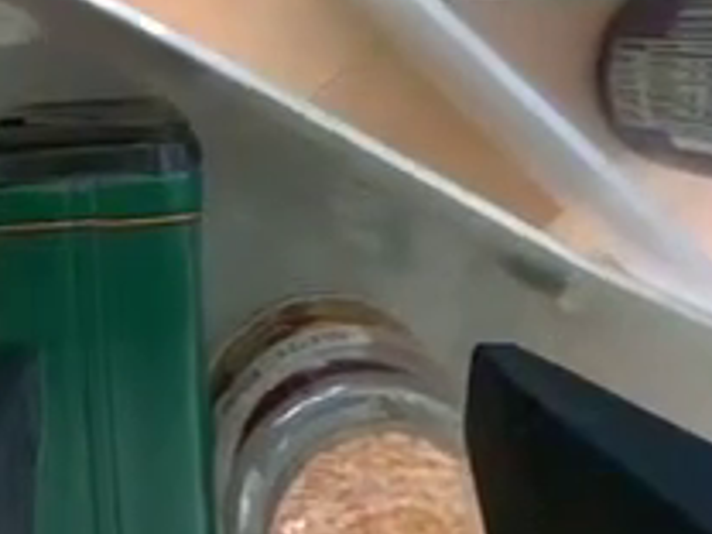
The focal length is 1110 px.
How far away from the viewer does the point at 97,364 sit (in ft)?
0.445

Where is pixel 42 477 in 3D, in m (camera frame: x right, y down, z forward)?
(-0.040, 0.027, 0.137)

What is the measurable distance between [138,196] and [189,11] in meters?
0.062

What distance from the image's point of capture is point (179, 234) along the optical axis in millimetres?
136

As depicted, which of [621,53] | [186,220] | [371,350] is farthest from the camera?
[621,53]

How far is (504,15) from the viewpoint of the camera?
0.197 metres

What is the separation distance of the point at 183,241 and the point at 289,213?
5.9cm

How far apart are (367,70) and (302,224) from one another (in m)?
0.029

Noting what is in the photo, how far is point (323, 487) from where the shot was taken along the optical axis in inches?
5.61

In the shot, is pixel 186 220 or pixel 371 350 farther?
pixel 371 350

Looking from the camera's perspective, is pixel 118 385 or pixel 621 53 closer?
pixel 118 385

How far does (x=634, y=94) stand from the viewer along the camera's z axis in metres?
0.192

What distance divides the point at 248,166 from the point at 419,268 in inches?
1.42

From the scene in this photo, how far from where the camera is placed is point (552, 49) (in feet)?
0.660

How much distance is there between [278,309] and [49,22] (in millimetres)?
63

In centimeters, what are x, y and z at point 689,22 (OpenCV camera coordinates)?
(5.0, -3.8, 17.8)

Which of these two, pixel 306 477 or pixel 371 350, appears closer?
pixel 306 477

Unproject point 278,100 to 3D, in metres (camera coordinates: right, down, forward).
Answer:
(-0.010, -0.021, 0.139)

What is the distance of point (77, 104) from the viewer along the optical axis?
0.563 ft

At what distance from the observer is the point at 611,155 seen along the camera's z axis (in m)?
0.208

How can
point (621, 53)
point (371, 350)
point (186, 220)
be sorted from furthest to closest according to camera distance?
1. point (621, 53)
2. point (371, 350)
3. point (186, 220)

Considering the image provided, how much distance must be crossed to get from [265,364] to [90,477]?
0.037m

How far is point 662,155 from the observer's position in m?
0.196
